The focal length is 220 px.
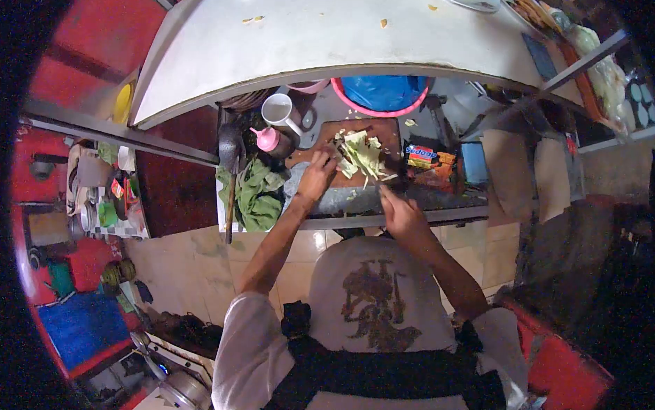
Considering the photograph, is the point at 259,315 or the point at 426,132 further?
the point at 426,132

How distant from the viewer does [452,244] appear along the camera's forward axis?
124.5cm

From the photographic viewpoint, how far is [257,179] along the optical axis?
20.35 inches

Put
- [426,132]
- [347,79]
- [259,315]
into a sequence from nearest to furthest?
[259,315] < [347,79] < [426,132]

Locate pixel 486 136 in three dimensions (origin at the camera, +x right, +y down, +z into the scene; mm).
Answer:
(463, -200, 480)

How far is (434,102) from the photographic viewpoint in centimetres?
51.2

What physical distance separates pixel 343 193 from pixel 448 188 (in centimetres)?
27.3

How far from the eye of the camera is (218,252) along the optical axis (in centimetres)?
156.7

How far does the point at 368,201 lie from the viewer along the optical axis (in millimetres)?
551

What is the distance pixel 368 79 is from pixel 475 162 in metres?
0.372

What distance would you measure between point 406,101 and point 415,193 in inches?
8.98

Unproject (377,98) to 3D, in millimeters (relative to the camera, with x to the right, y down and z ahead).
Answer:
(111, -242, 434)

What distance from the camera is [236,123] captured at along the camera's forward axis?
0.555 m

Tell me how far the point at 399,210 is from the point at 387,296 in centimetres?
15.4

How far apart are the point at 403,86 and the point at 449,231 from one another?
44.63 inches

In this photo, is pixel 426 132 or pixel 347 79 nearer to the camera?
pixel 347 79

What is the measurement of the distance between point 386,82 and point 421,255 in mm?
375

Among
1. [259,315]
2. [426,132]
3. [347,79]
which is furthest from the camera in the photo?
[426,132]

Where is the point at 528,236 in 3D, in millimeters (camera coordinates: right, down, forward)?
(1671, 291, 1195)

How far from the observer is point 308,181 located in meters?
0.492

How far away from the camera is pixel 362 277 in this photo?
1.289ft

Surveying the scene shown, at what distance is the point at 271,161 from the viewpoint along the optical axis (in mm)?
536
